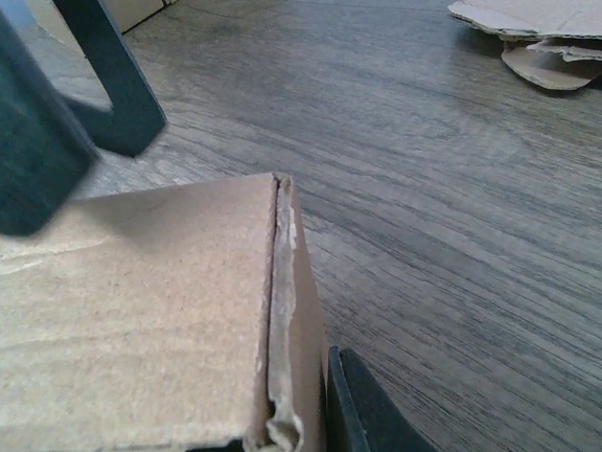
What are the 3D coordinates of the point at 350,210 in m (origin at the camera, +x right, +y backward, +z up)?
(0.022, -0.185, 0.007)

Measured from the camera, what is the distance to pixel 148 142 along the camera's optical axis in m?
0.11

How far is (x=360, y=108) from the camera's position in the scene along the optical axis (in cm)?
22.8

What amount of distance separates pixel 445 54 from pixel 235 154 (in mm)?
135

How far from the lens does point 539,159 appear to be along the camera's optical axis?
0.568 ft

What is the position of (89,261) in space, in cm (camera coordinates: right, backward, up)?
(-3.6, -6.9, -0.6)

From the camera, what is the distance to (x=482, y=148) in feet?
0.61

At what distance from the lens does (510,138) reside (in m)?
0.18

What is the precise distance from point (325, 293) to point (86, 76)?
1.068 feet

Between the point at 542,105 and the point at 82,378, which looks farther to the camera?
the point at 542,105

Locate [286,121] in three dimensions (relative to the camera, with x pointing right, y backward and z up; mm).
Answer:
(-8, -239, 61)

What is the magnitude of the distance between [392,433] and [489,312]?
0.10 meters

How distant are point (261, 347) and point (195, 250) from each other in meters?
0.02

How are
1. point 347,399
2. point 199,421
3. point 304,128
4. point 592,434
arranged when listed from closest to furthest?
point 199,421 → point 347,399 → point 592,434 → point 304,128

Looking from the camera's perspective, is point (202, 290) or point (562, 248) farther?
point (562, 248)

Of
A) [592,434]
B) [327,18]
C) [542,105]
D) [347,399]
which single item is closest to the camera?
[347,399]

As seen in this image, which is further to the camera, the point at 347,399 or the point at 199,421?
the point at 347,399

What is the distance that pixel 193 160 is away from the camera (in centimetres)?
24.1

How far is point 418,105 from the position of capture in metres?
0.22

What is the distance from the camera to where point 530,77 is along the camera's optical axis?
0.613 feet

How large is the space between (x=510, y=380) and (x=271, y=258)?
0.10 metres

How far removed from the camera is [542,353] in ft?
0.42

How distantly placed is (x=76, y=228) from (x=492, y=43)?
241 mm
